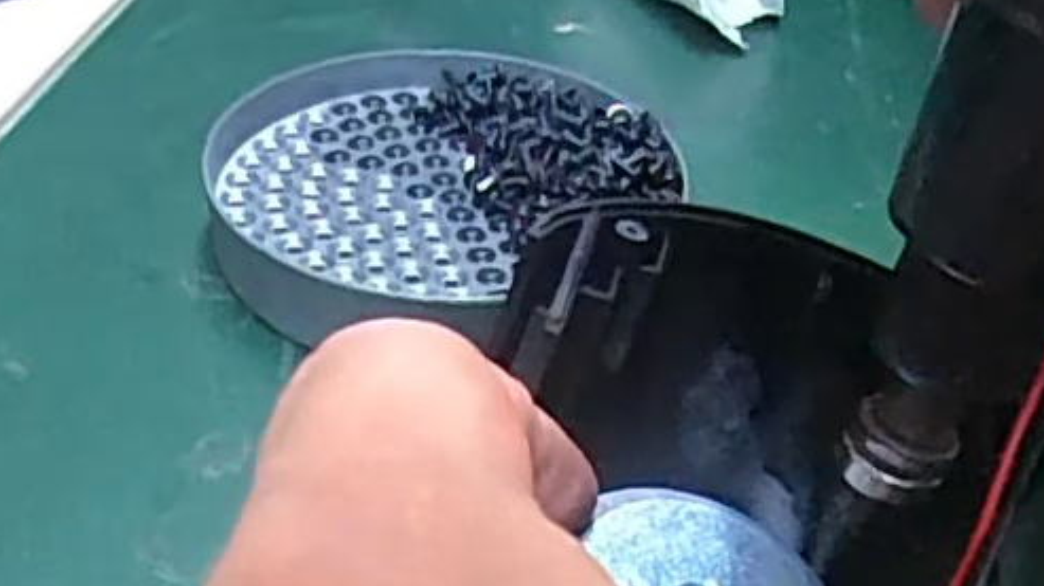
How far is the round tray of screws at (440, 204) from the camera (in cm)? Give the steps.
Edge pixels: (205, 201), (686, 192)
Actual span: about 11.9 cm
Span in the image = sqrt((686 - 205)^2 + (201 - 192)^2) = 481 px
Focal length: about 1190 px
Depth = focal length * actual span / span in the image = 1190 * 11.9 / 481 = 29.4 cm
